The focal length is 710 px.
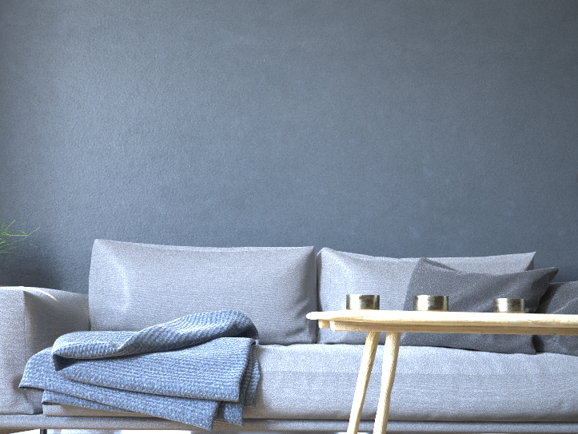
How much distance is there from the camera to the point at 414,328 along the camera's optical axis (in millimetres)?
1330

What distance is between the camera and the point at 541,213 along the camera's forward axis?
315cm

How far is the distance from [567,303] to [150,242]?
5.39 ft

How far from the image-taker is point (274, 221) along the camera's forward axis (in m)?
3.05

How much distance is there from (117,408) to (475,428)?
104 centimetres

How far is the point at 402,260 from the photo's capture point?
278cm

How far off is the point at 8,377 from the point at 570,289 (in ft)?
5.98

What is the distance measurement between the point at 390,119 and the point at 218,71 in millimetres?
780

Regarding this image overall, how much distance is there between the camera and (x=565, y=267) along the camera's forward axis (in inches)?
123

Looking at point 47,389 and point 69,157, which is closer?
point 47,389

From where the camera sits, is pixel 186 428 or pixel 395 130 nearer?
pixel 186 428

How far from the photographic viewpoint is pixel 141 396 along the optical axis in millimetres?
1945

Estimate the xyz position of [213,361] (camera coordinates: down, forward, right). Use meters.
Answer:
(0.42, 2.04, -0.22)

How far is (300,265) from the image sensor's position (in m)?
2.69

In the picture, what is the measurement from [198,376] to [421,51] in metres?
1.90

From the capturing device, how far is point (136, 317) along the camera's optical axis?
2.55 m

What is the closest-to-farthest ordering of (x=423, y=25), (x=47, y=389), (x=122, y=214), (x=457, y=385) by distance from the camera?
(x=47, y=389) → (x=457, y=385) → (x=122, y=214) → (x=423, y=25)

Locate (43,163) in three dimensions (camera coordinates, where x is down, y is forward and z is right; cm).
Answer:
(-23, 299, -104)

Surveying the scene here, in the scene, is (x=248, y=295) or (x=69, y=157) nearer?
(x=248, y=295)

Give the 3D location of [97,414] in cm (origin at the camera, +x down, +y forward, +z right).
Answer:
(56, 199, -55)

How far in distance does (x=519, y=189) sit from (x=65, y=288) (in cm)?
200

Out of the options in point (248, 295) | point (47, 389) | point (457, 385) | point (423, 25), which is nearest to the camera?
point (47, 389)

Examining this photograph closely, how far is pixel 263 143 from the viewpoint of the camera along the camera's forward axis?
3.09 m
